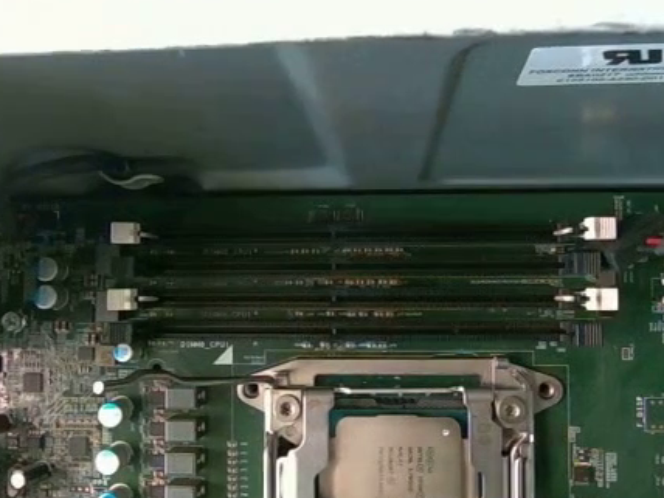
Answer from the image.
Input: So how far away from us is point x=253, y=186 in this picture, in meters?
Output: 0.203
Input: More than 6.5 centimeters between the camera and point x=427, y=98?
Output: yes
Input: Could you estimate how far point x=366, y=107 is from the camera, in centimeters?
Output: 11.6
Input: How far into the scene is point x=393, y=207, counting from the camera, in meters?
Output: 0.199
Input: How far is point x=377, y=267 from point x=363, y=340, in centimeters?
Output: 2.4
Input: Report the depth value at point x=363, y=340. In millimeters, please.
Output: 197
